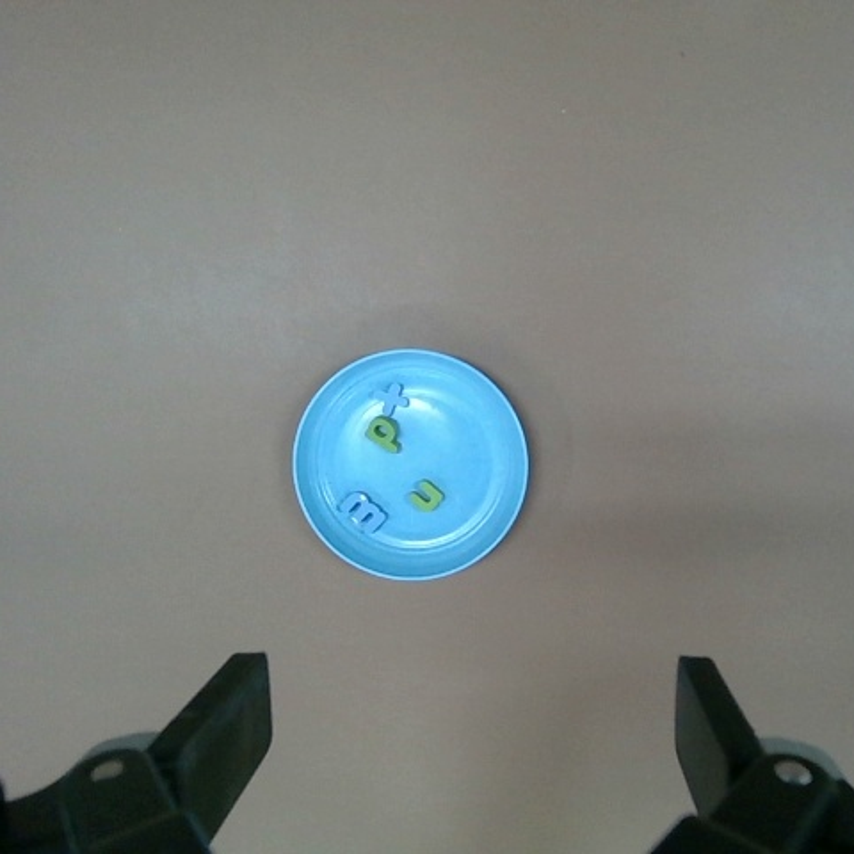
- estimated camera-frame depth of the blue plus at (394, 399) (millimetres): 594
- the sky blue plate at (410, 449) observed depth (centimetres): 60.3
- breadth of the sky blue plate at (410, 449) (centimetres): 19.8
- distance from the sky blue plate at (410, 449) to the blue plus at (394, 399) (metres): 0.046
